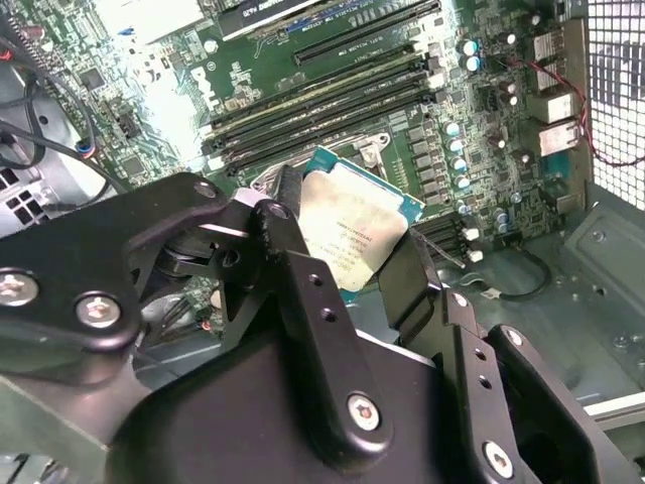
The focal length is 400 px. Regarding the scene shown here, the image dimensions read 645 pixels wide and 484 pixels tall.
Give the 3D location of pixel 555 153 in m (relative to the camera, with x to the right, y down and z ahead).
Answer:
(0.163, -0.060, 0.274)

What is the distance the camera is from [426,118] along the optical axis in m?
0.27

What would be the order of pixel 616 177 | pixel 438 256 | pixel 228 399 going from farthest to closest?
pixel 438 256 → pixel 616 177 → pixel 228 399

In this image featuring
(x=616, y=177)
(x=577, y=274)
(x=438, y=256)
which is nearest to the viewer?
(x=616, y=177)

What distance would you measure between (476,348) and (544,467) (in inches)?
1.15

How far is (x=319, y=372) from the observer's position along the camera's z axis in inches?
2.54

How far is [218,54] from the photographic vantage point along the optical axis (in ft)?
0.81

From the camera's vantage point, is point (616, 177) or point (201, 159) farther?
point (201, 159)

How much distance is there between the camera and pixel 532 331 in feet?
0.82

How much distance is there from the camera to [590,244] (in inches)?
9.63

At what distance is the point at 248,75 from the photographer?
0.25 meters

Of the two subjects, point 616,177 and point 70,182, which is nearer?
point 616,177

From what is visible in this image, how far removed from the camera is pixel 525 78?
25.6 cm

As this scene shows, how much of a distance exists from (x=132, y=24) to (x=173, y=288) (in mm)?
206

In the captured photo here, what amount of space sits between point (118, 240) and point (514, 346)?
101 mm

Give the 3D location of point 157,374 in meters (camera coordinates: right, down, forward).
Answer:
(-0.143, 0.118, 0.347)

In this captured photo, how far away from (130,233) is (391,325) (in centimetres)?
8.8

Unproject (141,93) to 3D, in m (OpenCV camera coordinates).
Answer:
(-0.116, -0.095, 0.255)

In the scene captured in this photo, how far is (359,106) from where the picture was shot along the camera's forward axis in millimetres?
262

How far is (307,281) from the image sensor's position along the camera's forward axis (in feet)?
0.28

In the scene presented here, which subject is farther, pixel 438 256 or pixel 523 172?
pixel 438 256

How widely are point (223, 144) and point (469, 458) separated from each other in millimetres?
241

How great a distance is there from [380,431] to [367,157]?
233 mm
